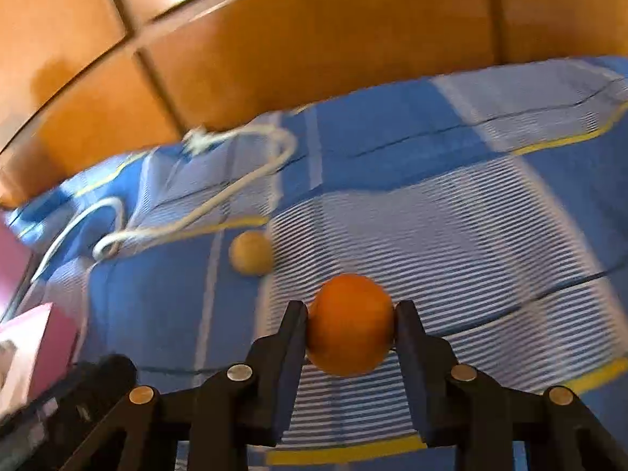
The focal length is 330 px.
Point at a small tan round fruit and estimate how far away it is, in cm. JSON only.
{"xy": [250, 254], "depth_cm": 19.2}
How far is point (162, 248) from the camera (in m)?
0.229
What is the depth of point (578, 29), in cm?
30.3
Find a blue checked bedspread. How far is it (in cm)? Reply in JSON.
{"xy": [519, 233], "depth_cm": 16.8}
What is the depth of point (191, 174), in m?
0.296
